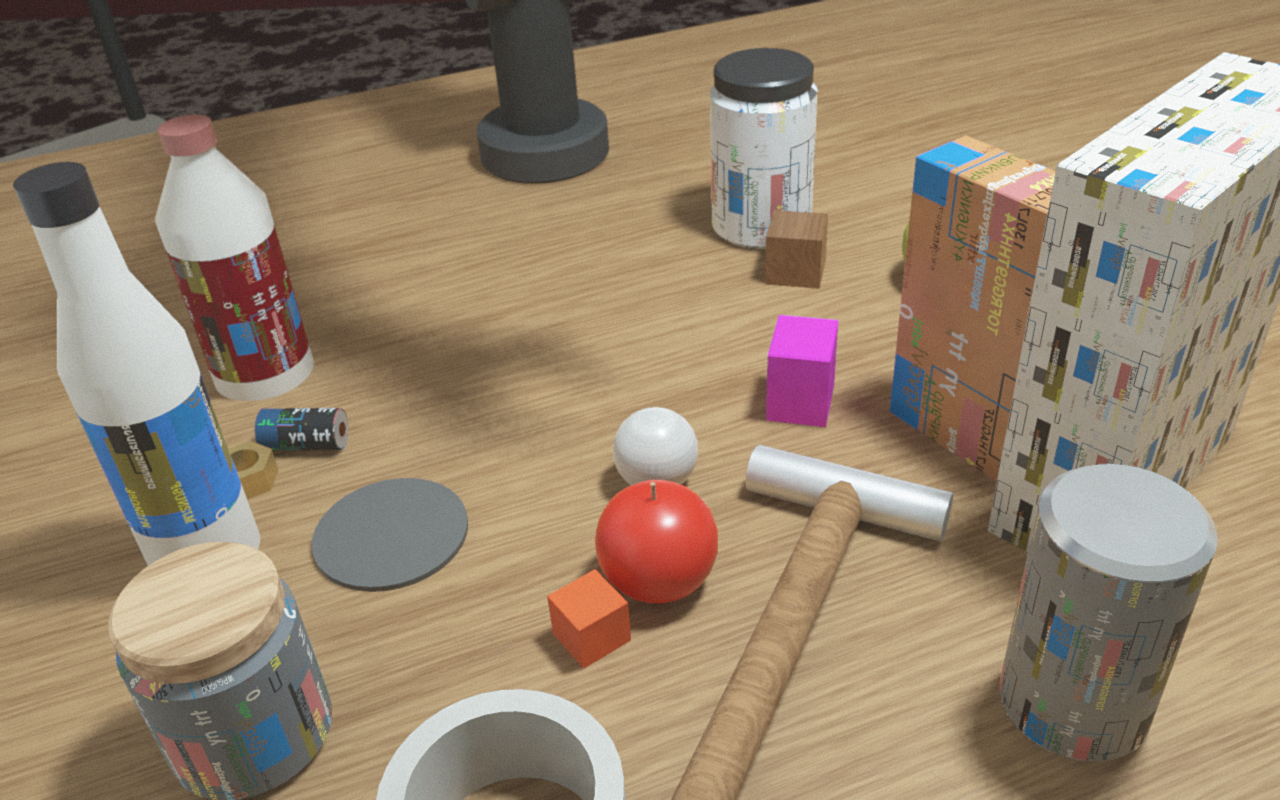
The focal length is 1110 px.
distance from camera to the hammer @ (798,598)?

~53.9 centimeters

how far apart the hammer @ (798,598) and the battery @ (302,428)

~32.3 centimeters

Can you measure the ball @ (655,447) to the box @ (1150,291)?

~26.2 centimeters

Which of these two is further from the camera: the ball @ (655,447), the box @ (1150,291)?

The ball

